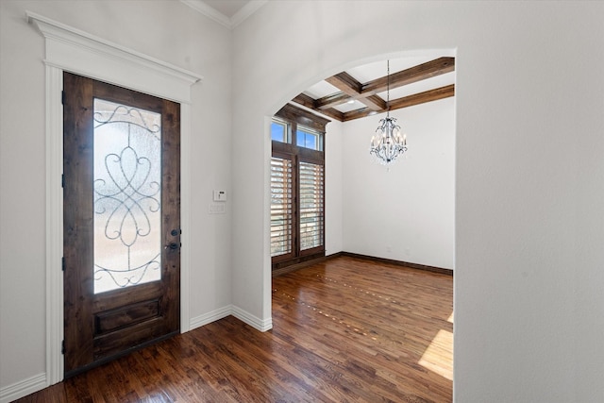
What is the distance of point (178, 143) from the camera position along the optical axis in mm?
2660

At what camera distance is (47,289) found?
1.95 meters

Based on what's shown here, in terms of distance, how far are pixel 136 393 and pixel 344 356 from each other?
64.3 inches

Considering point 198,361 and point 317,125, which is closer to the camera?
point 198,361

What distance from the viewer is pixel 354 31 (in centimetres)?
200

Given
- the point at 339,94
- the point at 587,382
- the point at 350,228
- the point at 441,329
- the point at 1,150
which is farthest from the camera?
the point at 350,228

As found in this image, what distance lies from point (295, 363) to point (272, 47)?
9.86ft

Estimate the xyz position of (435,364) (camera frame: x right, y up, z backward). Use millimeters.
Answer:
(1119, -1369, -2182)

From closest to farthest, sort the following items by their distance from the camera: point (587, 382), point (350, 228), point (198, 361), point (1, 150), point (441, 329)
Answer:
1. point (587, 382)
2. point (1, 150)
3. point (198, 361)
4. point (441, 329)
5. point (350, 228)

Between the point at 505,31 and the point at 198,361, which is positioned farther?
the point at 198,361

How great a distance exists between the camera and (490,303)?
1447 mm

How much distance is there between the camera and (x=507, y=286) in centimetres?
140

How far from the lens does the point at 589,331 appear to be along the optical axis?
1213 millimetres

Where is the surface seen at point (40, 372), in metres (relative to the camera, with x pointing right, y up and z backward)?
(-1.94, -1.26, -1.92)

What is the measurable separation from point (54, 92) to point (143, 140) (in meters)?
0.66

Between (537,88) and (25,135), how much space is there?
10.6 feet

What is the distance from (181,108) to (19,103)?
3.82ft

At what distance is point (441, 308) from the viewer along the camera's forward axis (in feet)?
10.9

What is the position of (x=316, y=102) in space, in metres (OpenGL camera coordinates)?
(0.29, 2.00, -5.24)

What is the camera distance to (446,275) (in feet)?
15.7

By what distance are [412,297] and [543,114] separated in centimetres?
299

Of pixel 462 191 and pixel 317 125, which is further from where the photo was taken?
pixel 317 125

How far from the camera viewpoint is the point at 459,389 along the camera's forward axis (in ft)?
5.01
